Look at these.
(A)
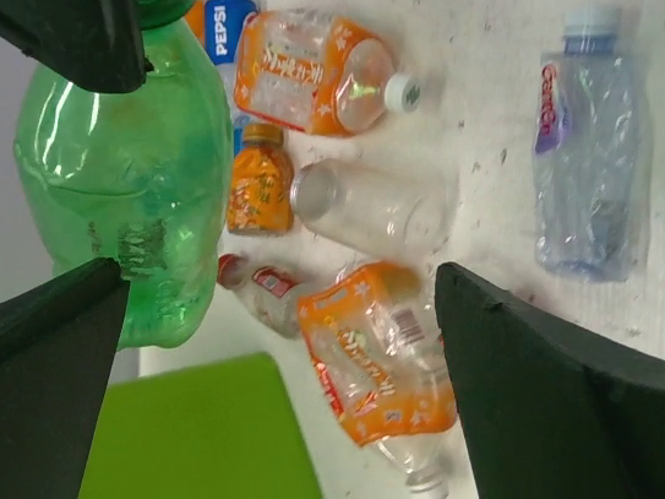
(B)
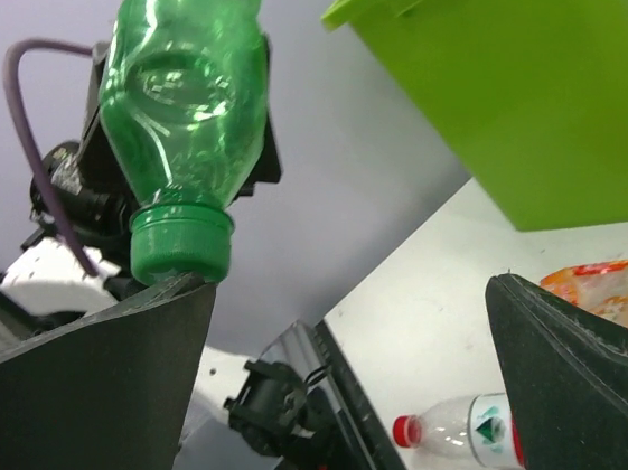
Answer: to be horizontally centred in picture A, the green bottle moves right.
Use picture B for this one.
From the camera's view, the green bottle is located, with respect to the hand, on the left.
